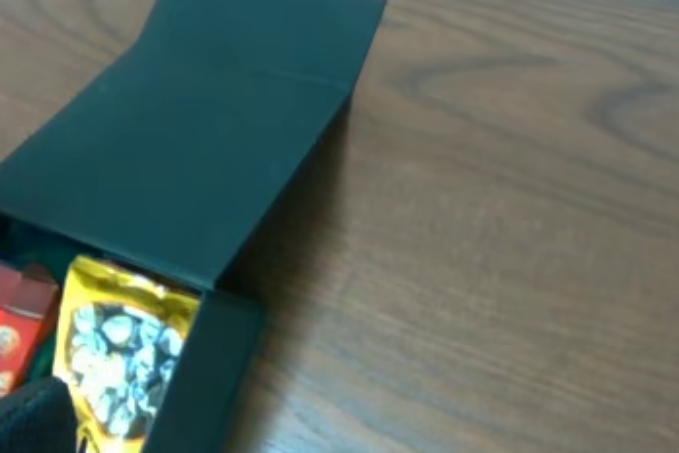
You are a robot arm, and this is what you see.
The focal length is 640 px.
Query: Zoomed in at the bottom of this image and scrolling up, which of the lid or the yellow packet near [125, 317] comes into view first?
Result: the yellow packet
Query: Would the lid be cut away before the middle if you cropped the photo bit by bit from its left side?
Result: yes
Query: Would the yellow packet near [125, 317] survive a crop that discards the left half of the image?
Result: no
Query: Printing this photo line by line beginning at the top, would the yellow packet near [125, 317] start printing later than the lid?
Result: yes
